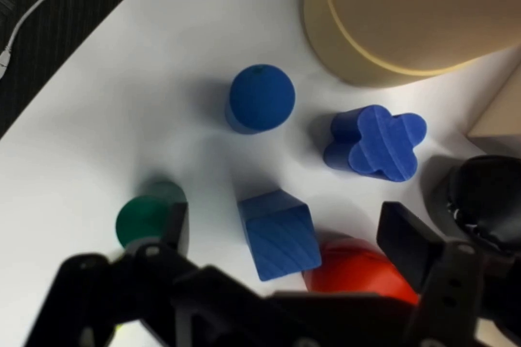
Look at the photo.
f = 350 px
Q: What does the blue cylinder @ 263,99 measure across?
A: 1.1 inches
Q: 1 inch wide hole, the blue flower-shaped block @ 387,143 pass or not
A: no
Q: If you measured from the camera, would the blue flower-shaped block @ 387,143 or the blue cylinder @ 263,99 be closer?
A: the blue cylinder
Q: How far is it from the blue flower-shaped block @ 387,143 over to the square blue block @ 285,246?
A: 2.9 inches
